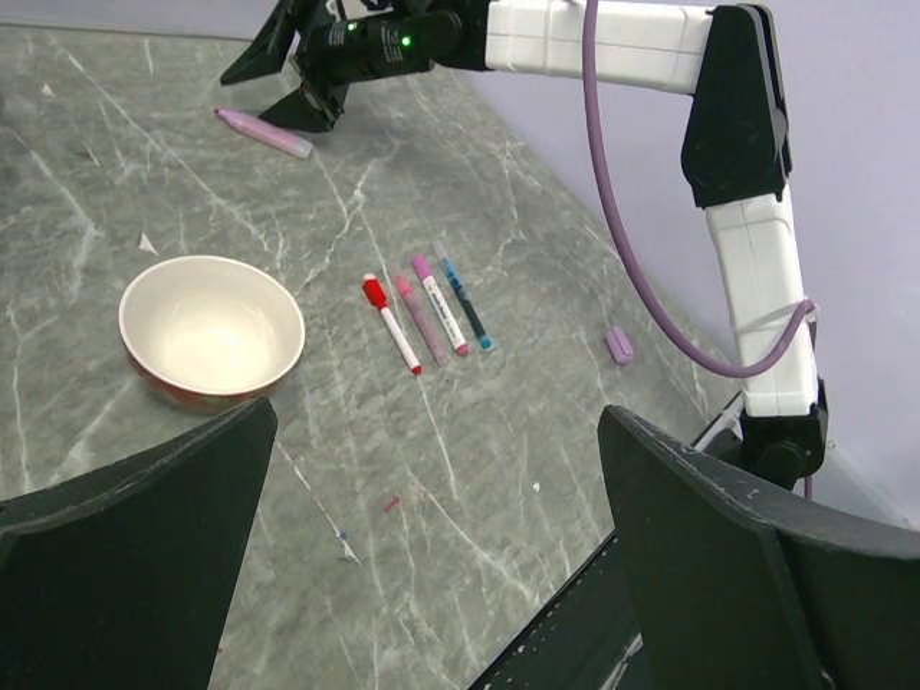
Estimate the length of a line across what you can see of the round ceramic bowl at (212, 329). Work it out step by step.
Actual size: about 11.6 cm
Opposite edges: (131, 360), (292, 296)
Size in the image = sqrt((292 - 131)^2 + (360 - 296)^2) = 173 px
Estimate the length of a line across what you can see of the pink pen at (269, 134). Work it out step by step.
Actual size: about 10.5 cm
Opposite edges: (215, 110), (310, 152)
Size in the image = sqrt((310 - 215)^2 + (152 - 110)^2) = 104 px
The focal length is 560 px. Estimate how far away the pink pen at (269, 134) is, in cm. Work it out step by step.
Distance from the camera = focal length * actual size / size in the image = 560 * 10.5 / 104 = 56.5 cm
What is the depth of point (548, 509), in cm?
48.5
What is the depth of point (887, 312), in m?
0.68
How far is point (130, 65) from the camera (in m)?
0.58
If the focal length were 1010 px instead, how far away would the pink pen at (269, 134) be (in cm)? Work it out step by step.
Distance from the camera = focal length * actual size / size in the image = 1010 * 10.5 / 104 = 102.0 cm
